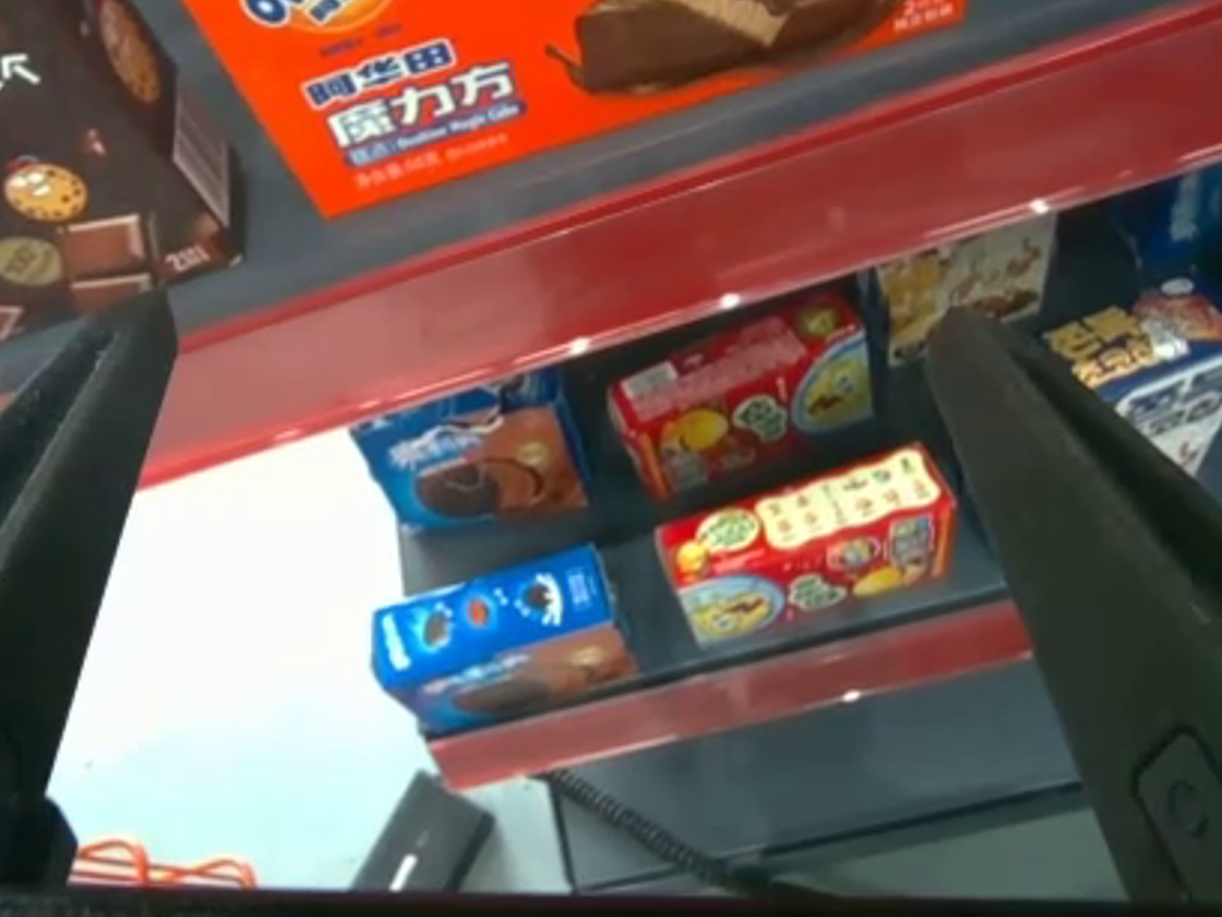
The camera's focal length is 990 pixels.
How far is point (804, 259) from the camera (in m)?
0.229
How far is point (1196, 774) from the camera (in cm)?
7.9
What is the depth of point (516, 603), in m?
0.492
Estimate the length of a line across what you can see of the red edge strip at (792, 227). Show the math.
Actual size ≈ 3.3 cm
Endpoints: (767, 145), (808, 280)
Size in the image = √((808 - 767)² + (280 - 145)²) = 141 px
